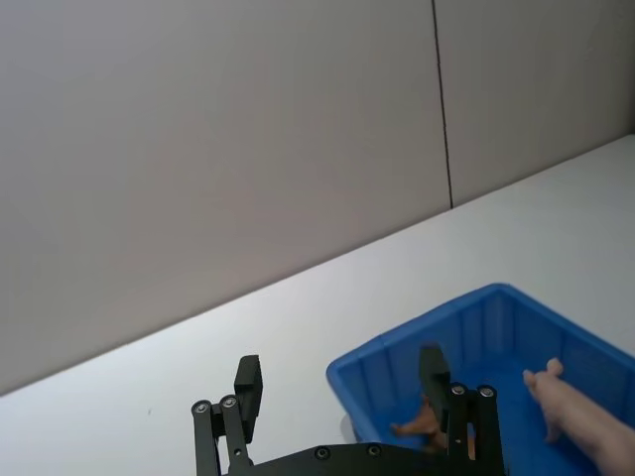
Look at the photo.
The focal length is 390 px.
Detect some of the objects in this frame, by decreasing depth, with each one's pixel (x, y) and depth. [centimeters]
- blue plastic basket: [491, 333], 34.6 cm
- brown toy animal: [425, 422], 27.5 cm
- pink toy pig: [607, 441], 22.5 cm

